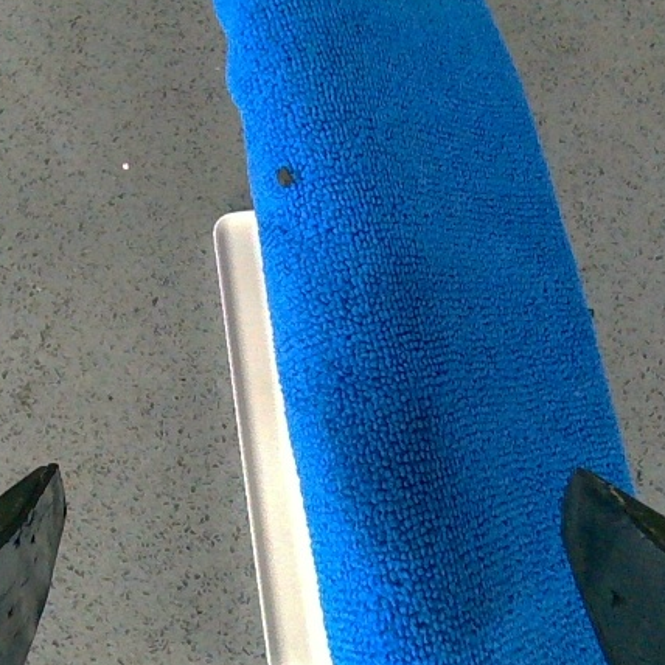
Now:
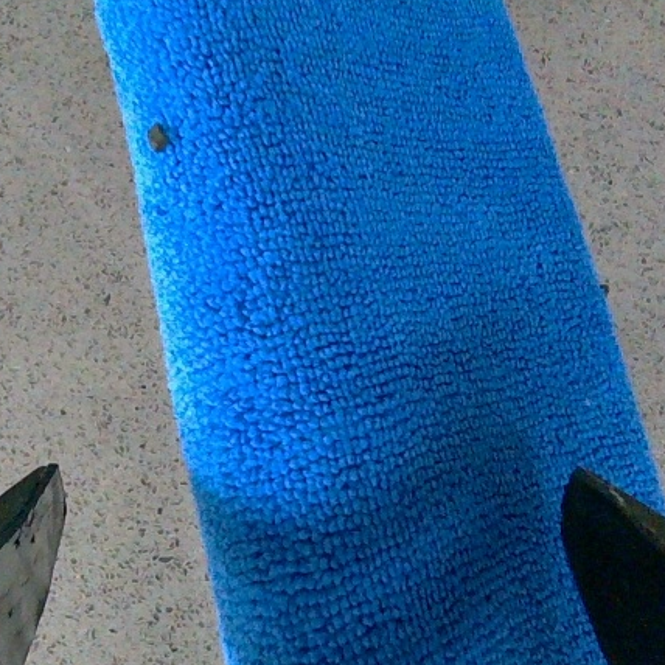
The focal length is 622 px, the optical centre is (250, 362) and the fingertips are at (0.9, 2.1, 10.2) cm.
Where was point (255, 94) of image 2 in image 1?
[357, 151]
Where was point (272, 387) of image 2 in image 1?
[367, 358]
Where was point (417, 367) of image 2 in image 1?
[461, 355]
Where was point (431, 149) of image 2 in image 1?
[471, 198]
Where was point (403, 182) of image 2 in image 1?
[452, 221]
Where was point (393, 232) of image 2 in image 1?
[446, 257]
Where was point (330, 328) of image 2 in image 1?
[406, 321]
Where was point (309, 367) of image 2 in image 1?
[392, 347]
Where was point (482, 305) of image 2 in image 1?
[504, 315]
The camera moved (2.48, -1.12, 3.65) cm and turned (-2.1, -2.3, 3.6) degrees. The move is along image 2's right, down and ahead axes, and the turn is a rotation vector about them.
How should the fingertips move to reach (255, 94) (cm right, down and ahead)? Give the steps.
In image 1: (357, 151)
Lens distortion: small
Corrected for the turn = (357, 151) rotated by (2.1, 2.3, -3.6) degrees = (370, 116)
Disparity in x = 370 - 255 = 115 px
Pixels from centre = 370 - 250 = 120 px
Depth = (focal length × move right - pixels from centre × move ahead) / disparity = (622 × 2.48 - 120 × 3.65) / 115 = (1542.56 - 438) / 115 = 1104.56 / 115 = 9.6 cm
Right of the camera = (x - centre x) × depth / focal length = (255 - 250) × 9.6 / 622 = 0.1 cm
Down from the camera = (y - centre y) × depth / focal length = (94 - 362) × 9.6 / 622 = -4.1 cm
Offset = (right, down, depth) - fingertips = (0.1, -4.1, 9.6) - (0.9, 2.1, 10.2) = (-0.8, -6.2, -0.6) cm
If I closed now, would that point be between the fingertips? no
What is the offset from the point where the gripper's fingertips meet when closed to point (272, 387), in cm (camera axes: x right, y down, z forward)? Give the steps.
In image 1: (367, 358)
Lens distortion: small
Corrected for the turn = (367, 358) rotated by (2.1, 2.3, -3.6) degrees = (392, 327)
Disparity in x = 392 - 272 = 120 px
Pixels from centre = 392 - 250 = 142 px
Depth = (focal length × move right - pixels from centre × move ahead) / disparity = (622 × 2.48 - 142 × 3.65) / 120 = (1542.56 - 518.3) / 120 = 1024.26 / 120 = 8.5 cm
Right of the camera = (x - centre x) × depth / focal length = (272 - 250) × 8.5 / 622 = 0.3 cm
Down from the camera = (y - centre y) × depth / focal length = (387 - 362) × 8.5 / 622 = 0.3 cm
Offset = (right, down, depth) - fingertips = (0.3, 0.3, 8.5) - (0.9, 2.1, 10.2) = (-0.6, -1.8, -1.7) cm
If I closed now, would that point be between the fingertips? no
